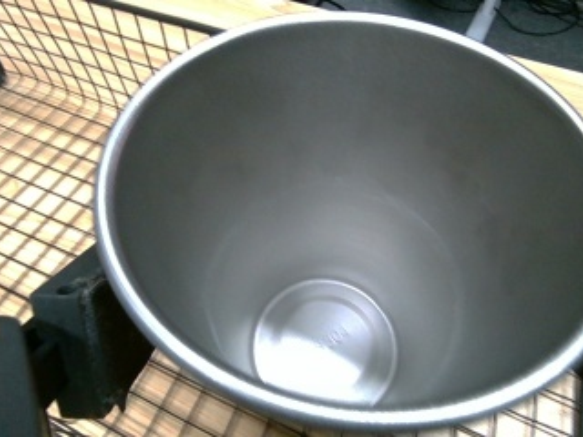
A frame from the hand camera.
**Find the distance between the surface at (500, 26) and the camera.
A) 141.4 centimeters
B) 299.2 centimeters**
A

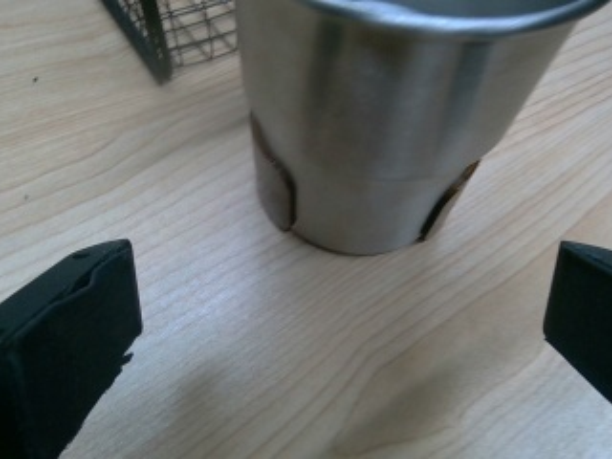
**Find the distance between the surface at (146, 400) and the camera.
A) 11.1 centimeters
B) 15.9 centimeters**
A

